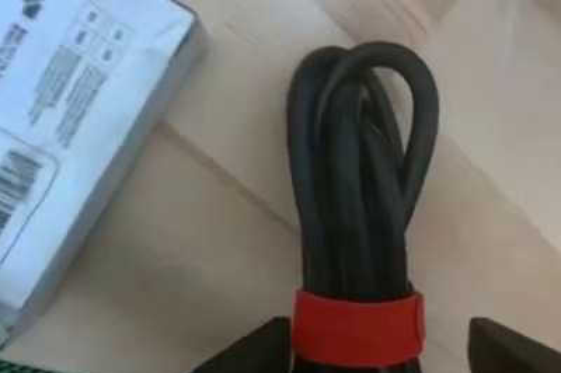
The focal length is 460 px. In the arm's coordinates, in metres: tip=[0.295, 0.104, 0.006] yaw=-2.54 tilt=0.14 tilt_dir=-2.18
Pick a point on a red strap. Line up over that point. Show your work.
Red strap: at (361, 330)
Where the gripper would land: (382, 332)
Offset right in the image ~ -0.008 m
Offset up in the image ~ 0.008 m
Image right, in the arm's axes = (cos(yaw), sin(yaw)) = (cos(-2.54), sin(-2.54)) = (-0.824, -0.566)
Image up, in the arm's axes = (-sin(yaw), cos(yaw)) = (0.566, -0.824)
Move = offset right * image right + offset up * image up = -0.008 * (-0.824, -0.566) + 0.008 * (0.566, -0.824) = (0.011, -0.002) m
New position = tip + move = (0.295, 0.104) + (0.011, -0.002) = (0.306, 0.102) m
Length of the move = sqrt(0.011**2 + (-0.002)**2) = 0.011 m
Already lined up (within 0.02 m)? 0.011 < 0.02, so yes
